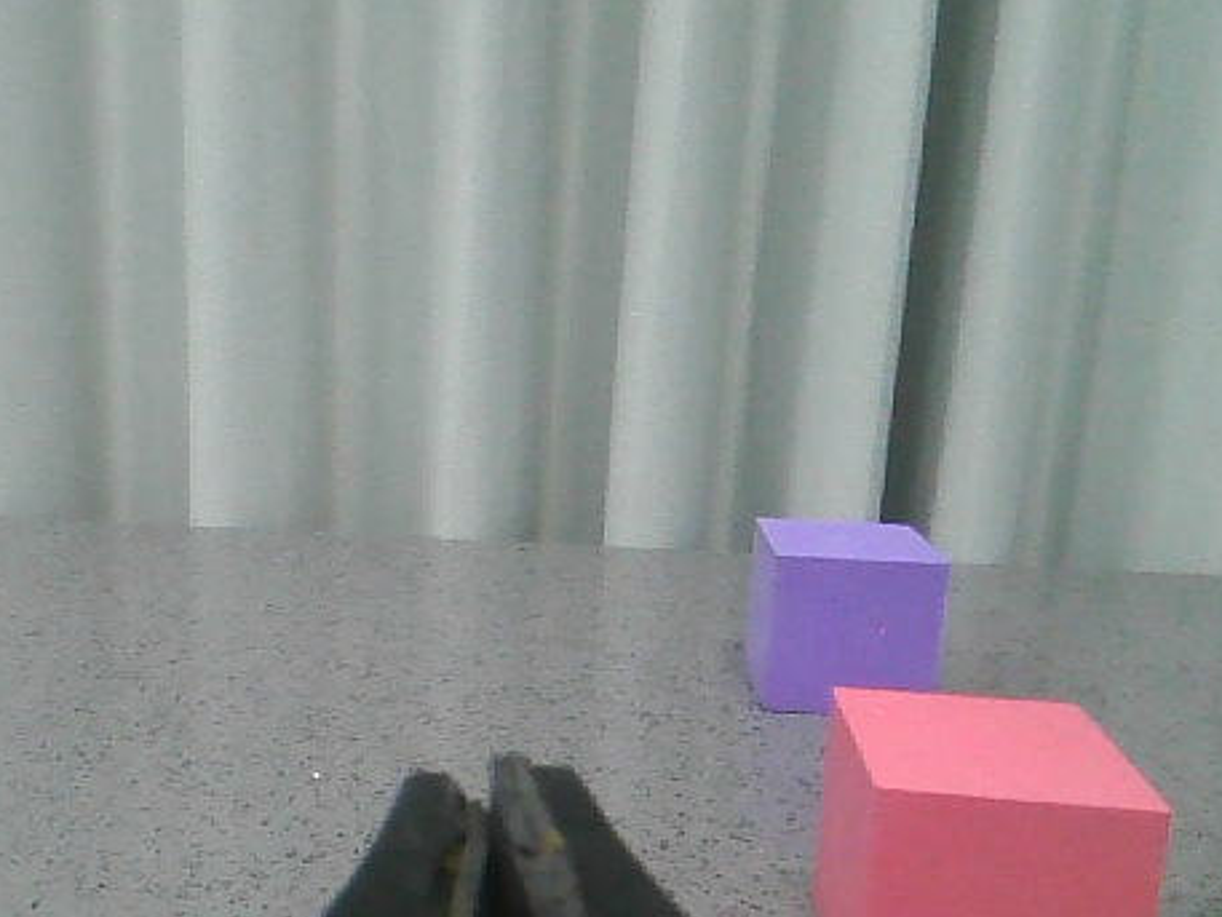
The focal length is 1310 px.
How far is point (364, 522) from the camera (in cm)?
74.9
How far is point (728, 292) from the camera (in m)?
0.70
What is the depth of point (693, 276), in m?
0.68
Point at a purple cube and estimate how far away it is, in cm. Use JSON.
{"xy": [846, 597], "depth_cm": 47.0}
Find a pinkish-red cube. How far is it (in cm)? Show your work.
Position in the image: (996, 843)
Endpoints: (820, 858), (1158, 888)
Size in the image = sqrt((1158 - 820)**2 + (888 - 858)**2) = 339 px
Physical size ~ 7.6 cm
Distance = focal length * physical size / size in the image = 1310 * 7.6 / 339 = 29.4 cm
